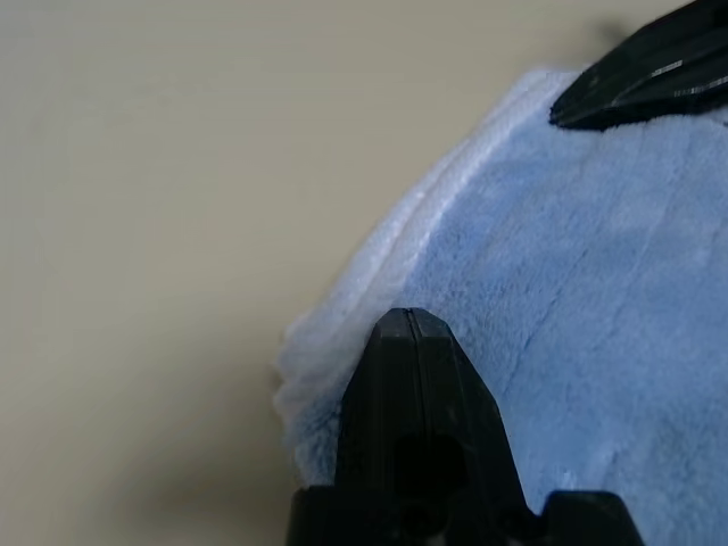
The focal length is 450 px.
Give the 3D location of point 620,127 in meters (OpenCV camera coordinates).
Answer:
(0.093, -0.054, 0.163)

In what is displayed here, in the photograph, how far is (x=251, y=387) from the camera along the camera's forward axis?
138 millimetres

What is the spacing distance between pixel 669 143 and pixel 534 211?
58 millimetres

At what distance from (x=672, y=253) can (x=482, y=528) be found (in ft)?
0.385

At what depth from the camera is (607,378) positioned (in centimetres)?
11.9

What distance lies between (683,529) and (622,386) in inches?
1.31

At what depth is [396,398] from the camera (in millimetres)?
86

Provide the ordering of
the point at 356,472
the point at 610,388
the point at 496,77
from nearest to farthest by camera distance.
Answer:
the point at 356,472
the point at 610,388
the point at 496,77

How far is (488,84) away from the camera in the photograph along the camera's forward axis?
0.199m

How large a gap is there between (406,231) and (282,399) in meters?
0.064

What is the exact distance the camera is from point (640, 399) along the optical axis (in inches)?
4.59

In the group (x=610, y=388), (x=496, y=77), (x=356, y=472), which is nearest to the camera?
(x=356, y=472)

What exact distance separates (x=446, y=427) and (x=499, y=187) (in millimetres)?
98

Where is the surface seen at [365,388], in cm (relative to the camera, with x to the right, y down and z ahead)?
(0.0, 2.4, 9.5)

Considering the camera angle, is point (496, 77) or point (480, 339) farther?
point (496, 77)

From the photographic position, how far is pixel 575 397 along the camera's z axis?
0.117 meters

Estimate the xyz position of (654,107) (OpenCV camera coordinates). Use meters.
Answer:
(0.106, -0.062, 0.164)

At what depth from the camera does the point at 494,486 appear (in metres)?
0.068

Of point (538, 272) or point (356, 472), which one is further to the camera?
point (538, 272)

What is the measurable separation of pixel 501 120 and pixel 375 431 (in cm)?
13.4

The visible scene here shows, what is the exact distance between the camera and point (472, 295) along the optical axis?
0.435ft

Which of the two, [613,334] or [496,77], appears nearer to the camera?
[613,334]

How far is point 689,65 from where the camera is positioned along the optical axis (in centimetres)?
15.7
